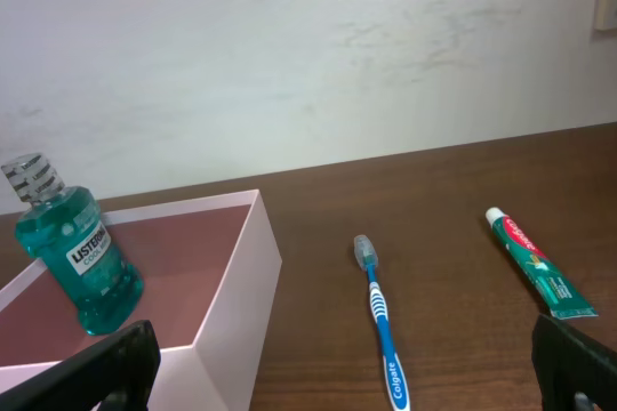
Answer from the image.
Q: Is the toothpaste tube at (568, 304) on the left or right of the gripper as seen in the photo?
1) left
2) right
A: 2) right
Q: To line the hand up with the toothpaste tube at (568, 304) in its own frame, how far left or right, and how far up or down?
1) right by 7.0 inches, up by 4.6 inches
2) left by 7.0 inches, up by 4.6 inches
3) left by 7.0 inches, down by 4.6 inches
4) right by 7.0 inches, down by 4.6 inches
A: 4) right by 7.0 inches, down by 4.6 inches
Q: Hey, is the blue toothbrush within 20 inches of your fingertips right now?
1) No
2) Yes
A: 2) Yes
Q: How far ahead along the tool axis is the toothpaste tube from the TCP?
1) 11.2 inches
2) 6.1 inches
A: 2) 6.1 inches
